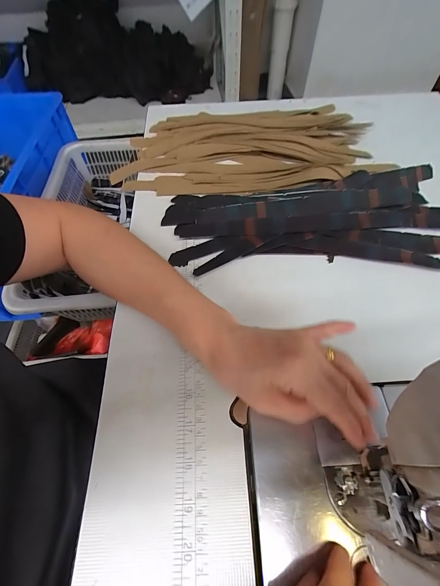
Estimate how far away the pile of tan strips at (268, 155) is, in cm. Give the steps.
Endpoints: (110, 182), (391, 164)
True size ≈ 43.0 cm
Size in the image = √((391 - 110)² + (182 - 164)²) = 282 px
Focal length ≈ 270 px
Depth = focal length · true size / size in the image = 270 · 43.0 / 282 = 41.2 cm
